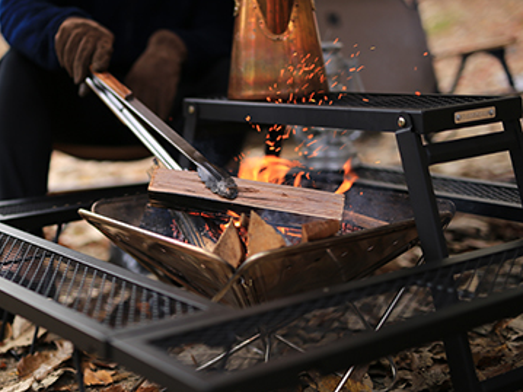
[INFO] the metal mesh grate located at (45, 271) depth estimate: 1.4 m
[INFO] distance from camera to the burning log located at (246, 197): 1.5 m
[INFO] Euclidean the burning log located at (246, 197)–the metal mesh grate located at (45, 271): 0.3 m
